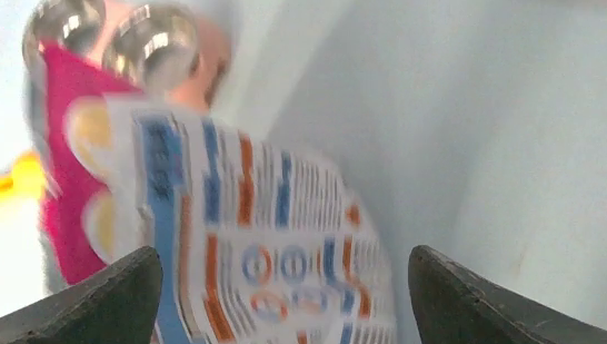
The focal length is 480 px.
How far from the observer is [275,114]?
0.55 meters

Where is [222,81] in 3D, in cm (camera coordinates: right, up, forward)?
(-9.8, 10.8, 58.3)

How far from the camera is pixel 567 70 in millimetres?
466

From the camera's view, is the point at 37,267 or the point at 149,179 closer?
the point at 149,179

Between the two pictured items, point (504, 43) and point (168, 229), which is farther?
point (504, 43)

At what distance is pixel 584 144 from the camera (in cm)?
44.1

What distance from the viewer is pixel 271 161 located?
1.075 ft

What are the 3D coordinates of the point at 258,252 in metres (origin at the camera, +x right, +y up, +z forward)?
(-0.030, -0.053, 0.314)

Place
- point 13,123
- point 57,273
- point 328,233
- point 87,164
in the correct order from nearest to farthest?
point 57,273
point 87,164
point 328,233
point 13,123

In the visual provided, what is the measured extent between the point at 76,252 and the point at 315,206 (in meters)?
0.17

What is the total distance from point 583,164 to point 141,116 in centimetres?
37.9

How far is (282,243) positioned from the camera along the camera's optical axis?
0.33m

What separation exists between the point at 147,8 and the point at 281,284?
0.42 meters

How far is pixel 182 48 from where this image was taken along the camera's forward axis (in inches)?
23.59

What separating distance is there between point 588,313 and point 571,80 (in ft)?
0.70

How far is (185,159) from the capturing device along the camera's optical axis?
11.45 inches

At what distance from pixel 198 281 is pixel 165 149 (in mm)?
81

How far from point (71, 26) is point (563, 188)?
64.0 cm

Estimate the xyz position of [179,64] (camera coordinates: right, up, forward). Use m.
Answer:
(-0.155, 0.134, 0.596)

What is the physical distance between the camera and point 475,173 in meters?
0.46

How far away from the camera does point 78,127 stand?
0.27m

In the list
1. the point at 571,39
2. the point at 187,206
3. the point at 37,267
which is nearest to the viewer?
the point at 187,206

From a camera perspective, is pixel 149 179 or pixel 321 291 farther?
pixel 321 291
